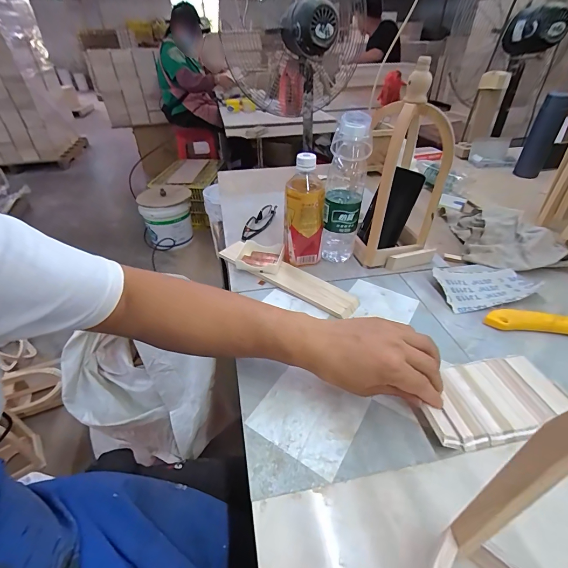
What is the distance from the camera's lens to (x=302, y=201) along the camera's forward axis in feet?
1.628

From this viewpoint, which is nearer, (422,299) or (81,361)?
(422,299)

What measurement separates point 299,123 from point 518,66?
2.855 ft

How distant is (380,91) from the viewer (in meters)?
1.960

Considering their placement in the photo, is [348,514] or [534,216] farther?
[534,216]

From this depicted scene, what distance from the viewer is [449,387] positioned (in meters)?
0.366

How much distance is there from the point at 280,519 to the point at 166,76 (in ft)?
8.575

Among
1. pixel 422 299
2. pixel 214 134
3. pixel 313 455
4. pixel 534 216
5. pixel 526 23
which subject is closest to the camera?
pixel 313 455

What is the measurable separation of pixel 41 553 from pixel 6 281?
0.764ft

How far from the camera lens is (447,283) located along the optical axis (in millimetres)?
525

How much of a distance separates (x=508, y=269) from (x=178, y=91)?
2.352 metres

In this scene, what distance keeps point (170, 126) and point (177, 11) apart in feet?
2.400

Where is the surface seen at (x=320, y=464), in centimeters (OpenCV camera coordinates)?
(3.6, 17.7, 31.0)

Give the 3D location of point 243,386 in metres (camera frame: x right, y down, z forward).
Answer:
(-0.048, 0.122, 0.374)

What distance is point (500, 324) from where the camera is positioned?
0.452 metres

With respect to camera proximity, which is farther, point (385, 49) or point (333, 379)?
point (385, 49)

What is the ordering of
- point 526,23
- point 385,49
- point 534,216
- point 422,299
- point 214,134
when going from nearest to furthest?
point 422,299, point 534,216, point 526,23, point 385,49, point 214,134

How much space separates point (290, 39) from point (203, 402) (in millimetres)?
1109

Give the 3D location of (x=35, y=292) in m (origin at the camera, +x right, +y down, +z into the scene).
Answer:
(-0.219, 0.007, 0.280)

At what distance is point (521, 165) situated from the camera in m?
0.928

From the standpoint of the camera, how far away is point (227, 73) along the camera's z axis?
2084mm

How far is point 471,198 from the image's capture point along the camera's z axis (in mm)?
820

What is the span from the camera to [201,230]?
2058mm
